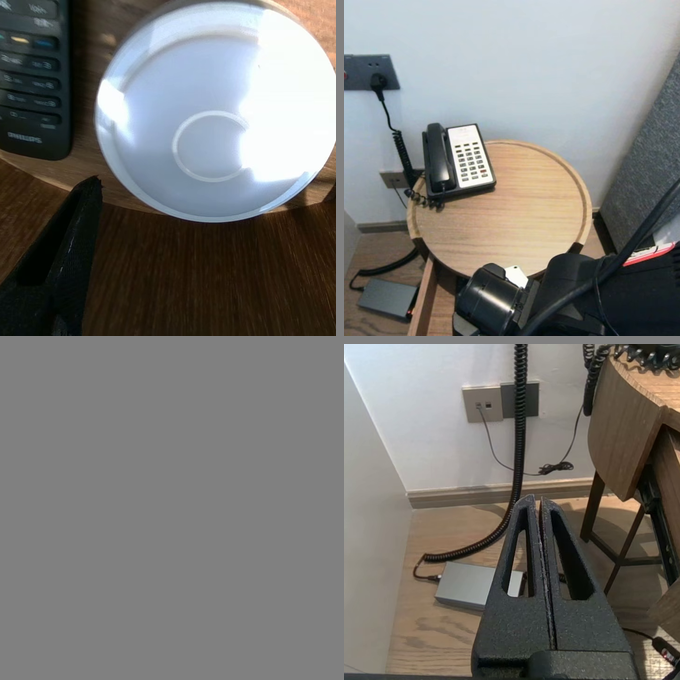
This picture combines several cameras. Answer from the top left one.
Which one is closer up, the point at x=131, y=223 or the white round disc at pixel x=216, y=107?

The closer one is the white round disc at pixel x=216, y=107.

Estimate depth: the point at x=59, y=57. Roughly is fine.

About 13 centimeters.

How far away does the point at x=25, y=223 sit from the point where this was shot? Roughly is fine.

Depth: 17 centimeters.

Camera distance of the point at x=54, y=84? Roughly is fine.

It's about 14 centimeters away.

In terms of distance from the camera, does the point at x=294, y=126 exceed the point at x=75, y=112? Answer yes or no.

no

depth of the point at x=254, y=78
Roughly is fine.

I'd estimate 9 centimeters.

